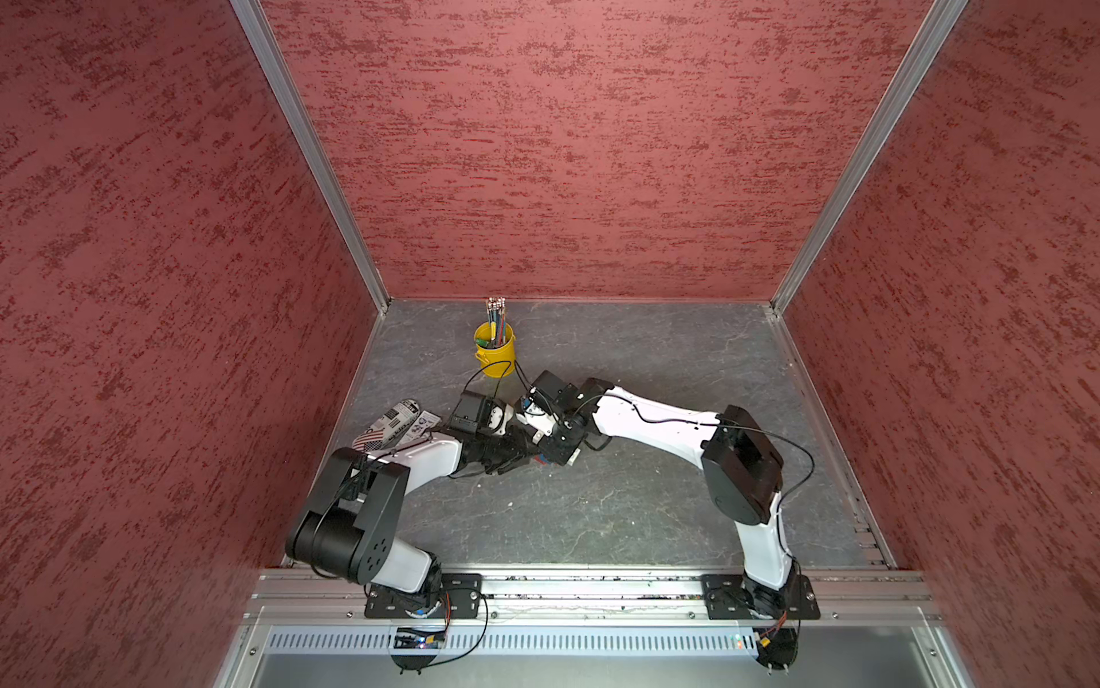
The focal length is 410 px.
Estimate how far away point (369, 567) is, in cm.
44.8
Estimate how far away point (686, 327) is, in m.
1.178
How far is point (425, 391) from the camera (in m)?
1.041
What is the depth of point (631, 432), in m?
0.599
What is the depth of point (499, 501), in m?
0.870
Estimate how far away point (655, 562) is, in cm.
79.6
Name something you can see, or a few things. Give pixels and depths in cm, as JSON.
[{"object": "coloured pencils bundle", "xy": [497, 315], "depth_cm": 97.7}, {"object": "aluminium front rail", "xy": [516, 599], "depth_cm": 76.8}]
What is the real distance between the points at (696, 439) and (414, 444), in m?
0.385
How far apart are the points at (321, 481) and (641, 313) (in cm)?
92.5
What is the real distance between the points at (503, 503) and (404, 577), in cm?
28.8
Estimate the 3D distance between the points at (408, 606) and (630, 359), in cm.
71.9
